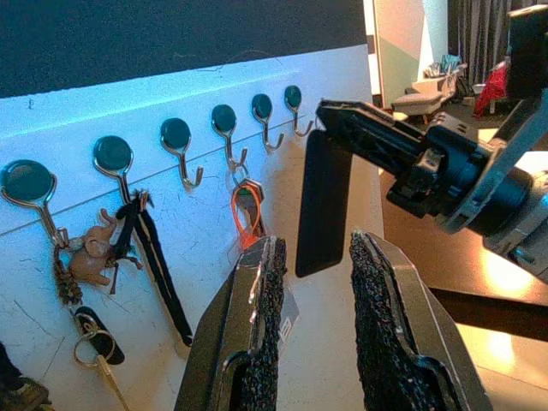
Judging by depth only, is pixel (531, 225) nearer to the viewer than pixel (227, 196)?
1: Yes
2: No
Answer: 1
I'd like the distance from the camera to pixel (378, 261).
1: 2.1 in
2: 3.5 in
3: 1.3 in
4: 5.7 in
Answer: 2
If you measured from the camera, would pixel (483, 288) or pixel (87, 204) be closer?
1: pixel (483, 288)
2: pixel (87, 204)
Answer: 2
